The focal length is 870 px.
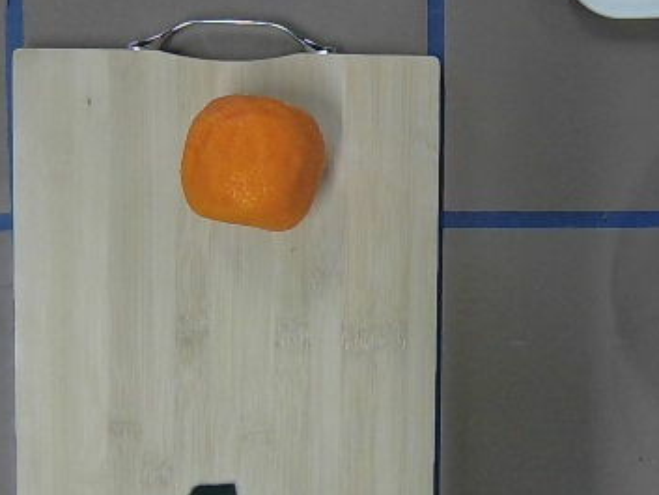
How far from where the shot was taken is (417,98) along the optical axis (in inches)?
19.35

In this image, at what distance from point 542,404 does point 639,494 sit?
0.270 feet

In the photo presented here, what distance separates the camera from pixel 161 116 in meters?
0.501

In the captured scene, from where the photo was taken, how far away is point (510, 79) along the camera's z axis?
497 mm

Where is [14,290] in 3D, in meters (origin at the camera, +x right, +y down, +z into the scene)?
(-0.183, 0.025, 0.527)

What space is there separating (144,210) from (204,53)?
9.6cm

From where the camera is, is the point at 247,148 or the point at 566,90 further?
the point at 566,90

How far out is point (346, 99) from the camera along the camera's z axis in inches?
19.45

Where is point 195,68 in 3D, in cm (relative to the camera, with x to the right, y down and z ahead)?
(-7.6, -10.2, 49.8)

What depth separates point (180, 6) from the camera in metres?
0.505

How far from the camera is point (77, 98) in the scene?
1.646 feet

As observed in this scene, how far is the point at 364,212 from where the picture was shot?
49.8 cm

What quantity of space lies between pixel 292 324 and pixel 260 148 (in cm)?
11.9

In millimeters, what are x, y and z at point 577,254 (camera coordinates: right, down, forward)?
(148, 5, 504)

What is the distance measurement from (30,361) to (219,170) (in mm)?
177

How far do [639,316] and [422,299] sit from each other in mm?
132

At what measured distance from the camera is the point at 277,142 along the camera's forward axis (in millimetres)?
436

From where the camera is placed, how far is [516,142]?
19.69 inches

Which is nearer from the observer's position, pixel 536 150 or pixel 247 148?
pixel 247 148

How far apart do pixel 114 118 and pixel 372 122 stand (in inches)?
5.72

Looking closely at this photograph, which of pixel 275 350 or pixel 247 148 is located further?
pixel 275 350
